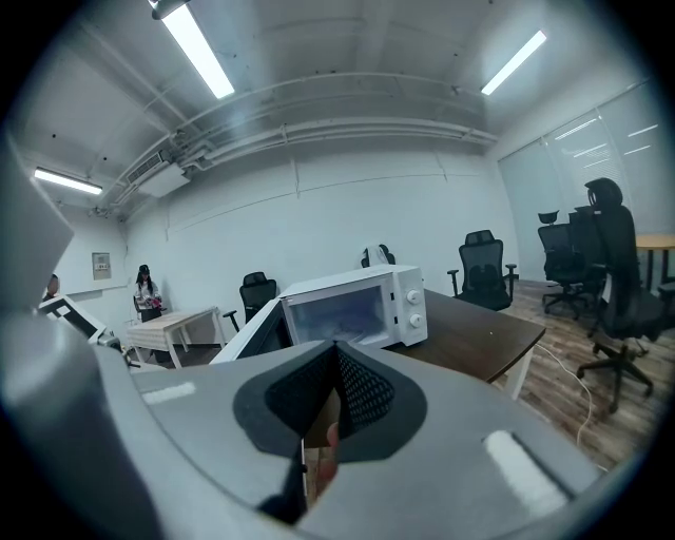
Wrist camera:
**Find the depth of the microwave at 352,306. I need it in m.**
0.629 metres

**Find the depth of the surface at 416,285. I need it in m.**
0.454 metres

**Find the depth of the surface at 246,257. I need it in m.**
2.159 metres

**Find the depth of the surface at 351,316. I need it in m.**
0.624 metres

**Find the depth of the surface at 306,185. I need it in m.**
2.180 metres

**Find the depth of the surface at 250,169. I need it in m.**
2.123 metres

